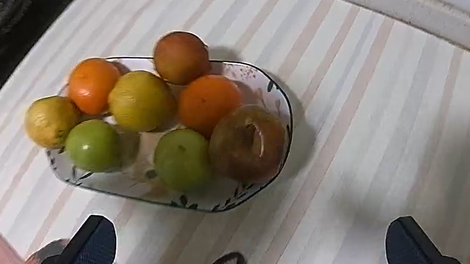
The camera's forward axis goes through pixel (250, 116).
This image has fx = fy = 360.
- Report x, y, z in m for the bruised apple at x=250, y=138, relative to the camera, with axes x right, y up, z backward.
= (0.001, -0.013, -0.277)
